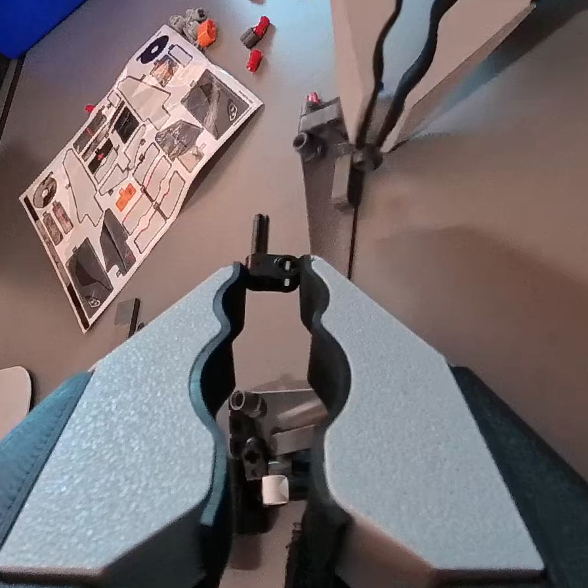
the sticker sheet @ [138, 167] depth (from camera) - 31.0 centimeters
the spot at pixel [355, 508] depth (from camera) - 6.9 centimeters
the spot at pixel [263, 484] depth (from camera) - 16.4 centimeters
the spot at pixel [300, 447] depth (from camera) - 17.0 centimeters
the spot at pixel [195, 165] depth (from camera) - 27.5 centimeters
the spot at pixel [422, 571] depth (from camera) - 6.2 centimeters
